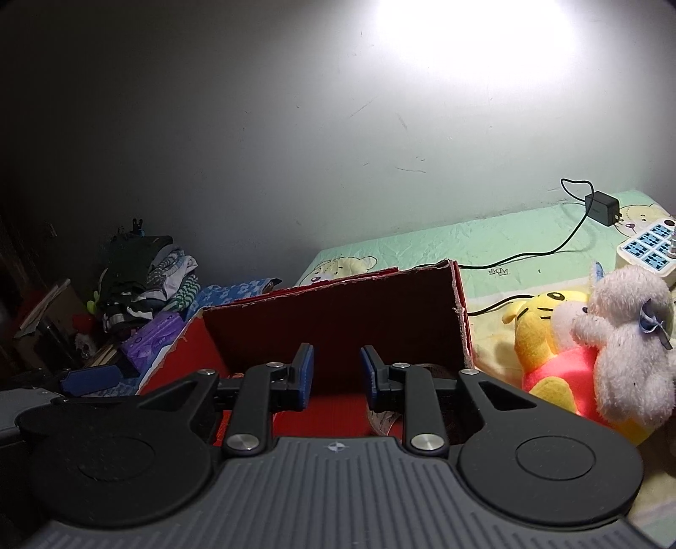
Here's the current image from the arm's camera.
Depth estimate for the surface at (206, 93), please. In m, please.
around 0.606 meters
Tell me the distance between the camera and the surface at (165, 330). In m, please.
around 0.596 meters
Camera distance of the surface at (201, 193) (m)?
around 0.762 meters
